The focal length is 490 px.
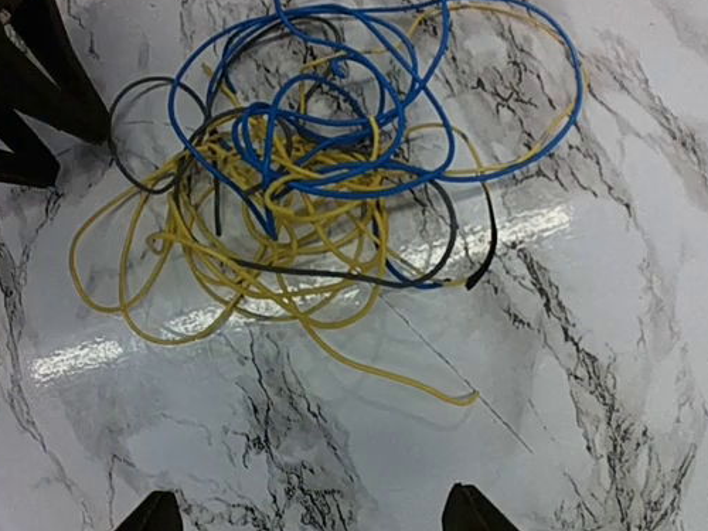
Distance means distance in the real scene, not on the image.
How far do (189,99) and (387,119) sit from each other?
82mm

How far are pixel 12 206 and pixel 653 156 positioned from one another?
0.28 metres

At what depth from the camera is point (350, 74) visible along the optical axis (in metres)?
0.18

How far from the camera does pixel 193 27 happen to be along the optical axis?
187 millimetres

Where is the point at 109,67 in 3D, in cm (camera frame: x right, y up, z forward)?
(-10.8, 9.0, 18.8)

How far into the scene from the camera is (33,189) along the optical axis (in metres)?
0.19

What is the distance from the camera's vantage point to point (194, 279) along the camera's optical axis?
18.2cm

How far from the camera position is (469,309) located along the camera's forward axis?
17.6cm

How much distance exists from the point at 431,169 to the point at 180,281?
0.10 metres

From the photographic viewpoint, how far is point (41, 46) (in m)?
0.14

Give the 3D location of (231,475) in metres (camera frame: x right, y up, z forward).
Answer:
(-0.048, -0.084, 0.178)

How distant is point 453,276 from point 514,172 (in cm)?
4.6

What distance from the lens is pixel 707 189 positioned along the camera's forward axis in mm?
172

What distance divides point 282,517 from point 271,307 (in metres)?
0.09

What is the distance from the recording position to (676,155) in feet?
0.57

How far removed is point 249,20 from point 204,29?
21 millimetres

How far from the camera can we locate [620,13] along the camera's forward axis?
0.580ft

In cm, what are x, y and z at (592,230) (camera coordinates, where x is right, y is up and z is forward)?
(9.3, 1.4, 17.5)
